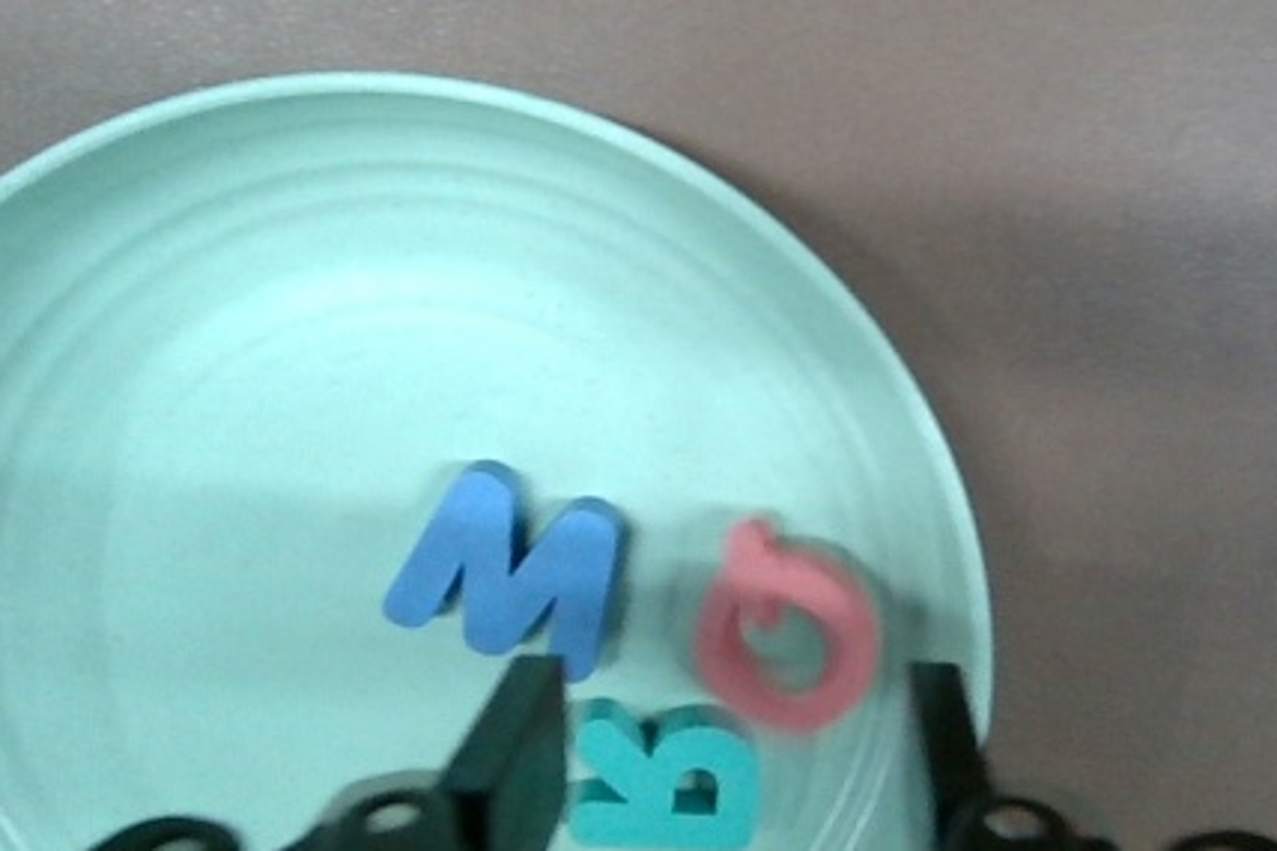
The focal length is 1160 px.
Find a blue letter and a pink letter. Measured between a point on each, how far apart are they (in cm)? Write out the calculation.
Blue letter: at (475, 556), depth ≈ 20.4 cm
Pink letter: at (768, 574), depth ≈ 20.8 cm
Gap in the image plane ≈ 5.2 cm
Depth gap = 20.8 − 20.4 = 0.4 cm
Straight-line distance = √(gap in the image plane² + depth gap²) = √(5.2² + 0.4²) = 5.2 cm
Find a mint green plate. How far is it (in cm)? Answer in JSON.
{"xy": [171, 395], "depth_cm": 20.3}
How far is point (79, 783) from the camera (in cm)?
21.0
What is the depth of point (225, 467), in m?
0.21
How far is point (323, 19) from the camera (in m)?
0.20
